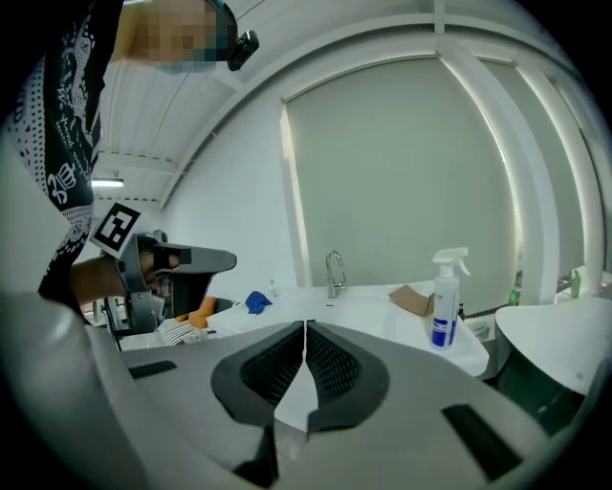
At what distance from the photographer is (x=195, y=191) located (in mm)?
1718

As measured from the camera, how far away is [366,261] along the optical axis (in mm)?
883

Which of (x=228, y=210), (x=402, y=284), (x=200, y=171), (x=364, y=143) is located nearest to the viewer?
(x=402, y=284)

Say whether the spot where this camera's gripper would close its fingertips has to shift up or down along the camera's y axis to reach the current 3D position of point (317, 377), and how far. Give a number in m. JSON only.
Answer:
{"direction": "down", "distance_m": 0.037}

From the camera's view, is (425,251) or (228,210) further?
(228,210)

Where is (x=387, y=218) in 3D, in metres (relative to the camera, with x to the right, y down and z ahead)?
(0.507, -0.196, 0.802)

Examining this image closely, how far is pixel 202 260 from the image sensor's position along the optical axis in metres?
0.155

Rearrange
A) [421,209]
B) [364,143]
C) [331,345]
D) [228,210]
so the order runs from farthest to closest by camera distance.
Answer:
[228,210] > [364,143] > [421,209] > [331,345]

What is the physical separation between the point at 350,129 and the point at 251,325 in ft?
4.506

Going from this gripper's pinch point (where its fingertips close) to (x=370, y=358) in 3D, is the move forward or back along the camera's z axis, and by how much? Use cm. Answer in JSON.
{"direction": "back", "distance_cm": 4.8}

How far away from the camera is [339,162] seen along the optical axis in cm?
90.6

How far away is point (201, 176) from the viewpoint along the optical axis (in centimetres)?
162.1

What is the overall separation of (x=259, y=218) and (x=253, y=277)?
48.5 cm

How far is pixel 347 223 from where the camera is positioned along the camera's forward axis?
0.922m

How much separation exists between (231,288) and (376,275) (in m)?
1.319

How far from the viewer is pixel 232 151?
1243 millimetres

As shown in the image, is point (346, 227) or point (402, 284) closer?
point (402, 284)

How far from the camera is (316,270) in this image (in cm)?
105.5

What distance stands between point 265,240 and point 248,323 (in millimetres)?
620

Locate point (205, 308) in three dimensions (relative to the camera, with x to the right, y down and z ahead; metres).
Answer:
(-1.115, 0.645, 1.328)

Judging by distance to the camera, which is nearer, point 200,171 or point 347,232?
point 347,232

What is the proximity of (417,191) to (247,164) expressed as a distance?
53.25 inches

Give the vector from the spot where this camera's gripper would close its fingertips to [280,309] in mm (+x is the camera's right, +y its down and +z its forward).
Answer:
(-130, 270, 633)

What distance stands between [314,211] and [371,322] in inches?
31.79

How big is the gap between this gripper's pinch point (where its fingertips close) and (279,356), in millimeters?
35

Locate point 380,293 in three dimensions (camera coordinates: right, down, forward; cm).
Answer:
(36.9, 21.3, 64.7)

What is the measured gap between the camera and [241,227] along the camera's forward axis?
3.914 feet
